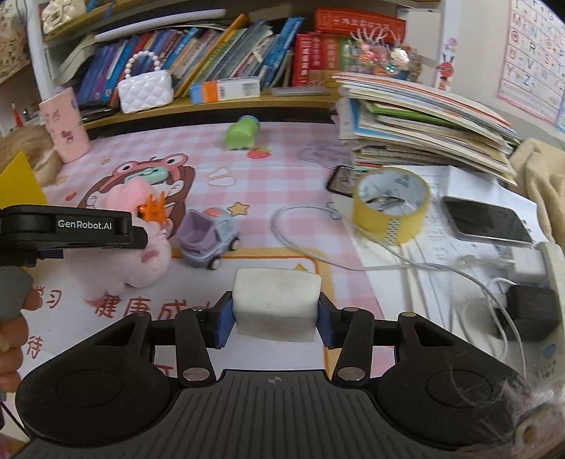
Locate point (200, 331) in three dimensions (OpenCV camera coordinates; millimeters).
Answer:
(-23, 31, 78)

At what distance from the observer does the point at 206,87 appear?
47.3 cm

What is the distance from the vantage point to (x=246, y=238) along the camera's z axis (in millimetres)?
277

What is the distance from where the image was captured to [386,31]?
16.20 inches

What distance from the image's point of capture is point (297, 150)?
1.350ft

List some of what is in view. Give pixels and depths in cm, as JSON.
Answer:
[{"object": "white sponge block", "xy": [277, 304], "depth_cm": 12.0}]

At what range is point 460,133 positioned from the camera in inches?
10.92

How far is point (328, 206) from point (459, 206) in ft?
0.58

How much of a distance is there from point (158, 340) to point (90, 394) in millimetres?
42

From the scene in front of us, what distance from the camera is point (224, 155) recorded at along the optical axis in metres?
0.40

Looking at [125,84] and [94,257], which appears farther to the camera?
[125,84]

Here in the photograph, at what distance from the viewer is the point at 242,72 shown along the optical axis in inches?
19.93

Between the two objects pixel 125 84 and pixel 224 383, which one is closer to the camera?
pixel 224 383

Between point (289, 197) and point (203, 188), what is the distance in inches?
4.57

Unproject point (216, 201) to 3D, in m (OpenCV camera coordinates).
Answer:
(-0.070, -0.040, 0.321)

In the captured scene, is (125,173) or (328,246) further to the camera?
(125,173)

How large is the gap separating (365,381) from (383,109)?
31.6 centimetres

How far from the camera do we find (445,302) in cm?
20.0
